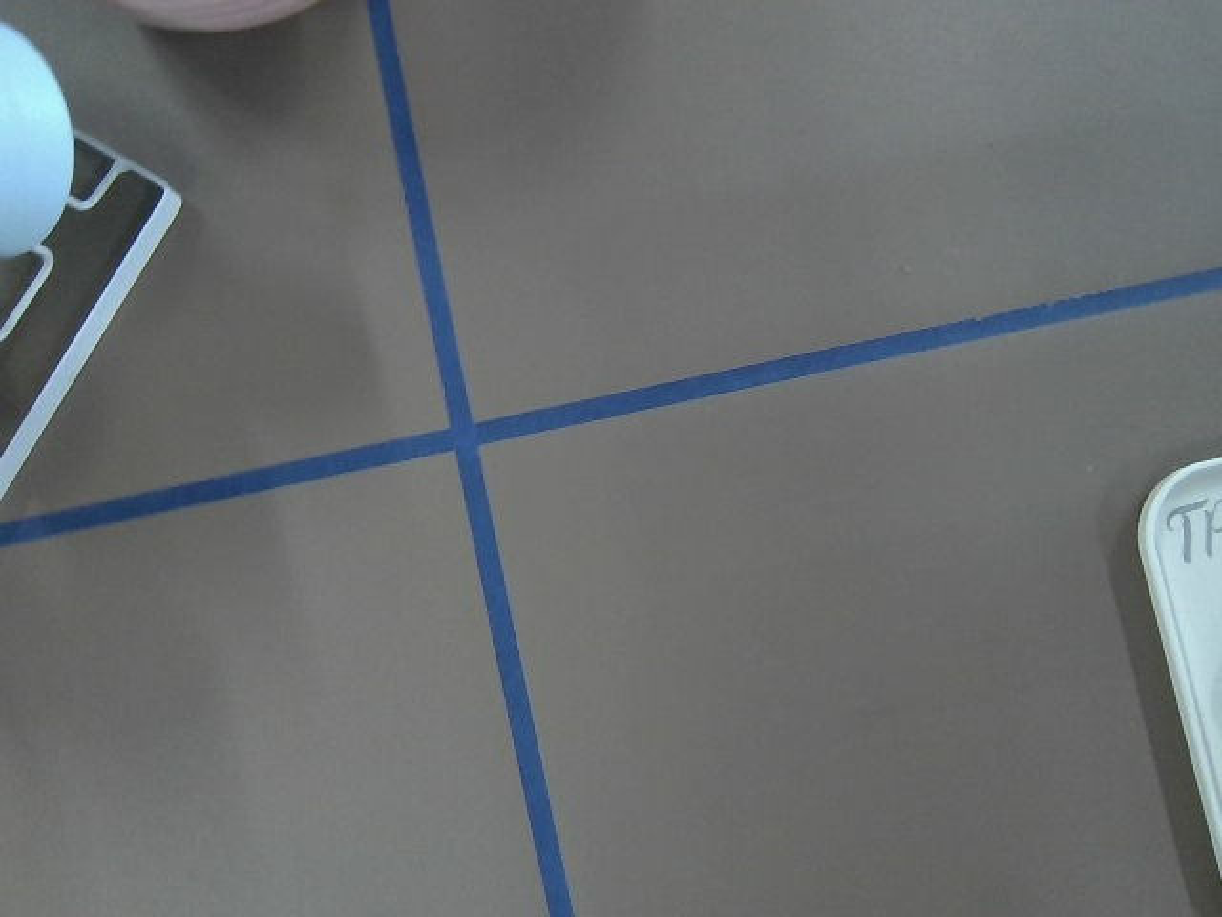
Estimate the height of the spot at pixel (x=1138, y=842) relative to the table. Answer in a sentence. It's 0.0 cm up.
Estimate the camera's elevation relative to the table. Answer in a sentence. The camera is at 38.7 cm.
